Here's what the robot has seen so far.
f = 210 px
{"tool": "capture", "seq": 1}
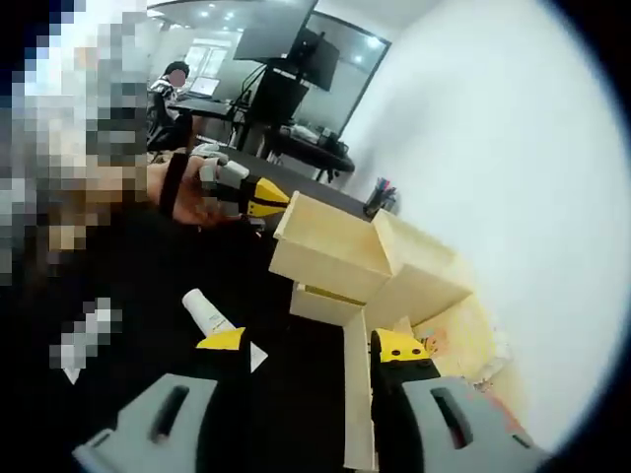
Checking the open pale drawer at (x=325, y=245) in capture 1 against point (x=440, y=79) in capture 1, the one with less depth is the open pale drawer at (x=325, y=245) in capture 1.
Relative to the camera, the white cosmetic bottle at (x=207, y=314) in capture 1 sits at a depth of 8 inches.
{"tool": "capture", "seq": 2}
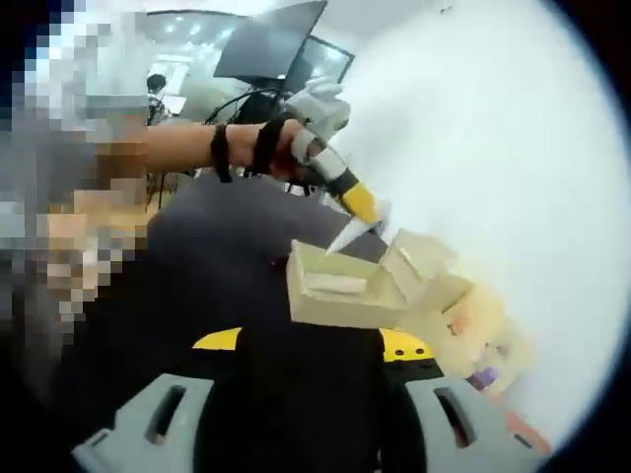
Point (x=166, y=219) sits 13 inches from the camera.
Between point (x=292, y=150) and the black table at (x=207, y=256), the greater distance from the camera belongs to the black table at (x=207, y=256).
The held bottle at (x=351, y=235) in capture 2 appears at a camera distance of 9 inches.
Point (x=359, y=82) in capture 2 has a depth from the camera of 60 inches.
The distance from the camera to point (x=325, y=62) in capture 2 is 76 inches.
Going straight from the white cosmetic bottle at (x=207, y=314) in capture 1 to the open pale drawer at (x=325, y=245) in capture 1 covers 6 inches.
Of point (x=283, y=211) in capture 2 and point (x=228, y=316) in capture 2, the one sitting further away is point (x=283, y=211) in capture 2.
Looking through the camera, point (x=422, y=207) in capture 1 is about 23 inches away.
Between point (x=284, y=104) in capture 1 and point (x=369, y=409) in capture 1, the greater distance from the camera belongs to point (x=284, y=104) in capture 1.
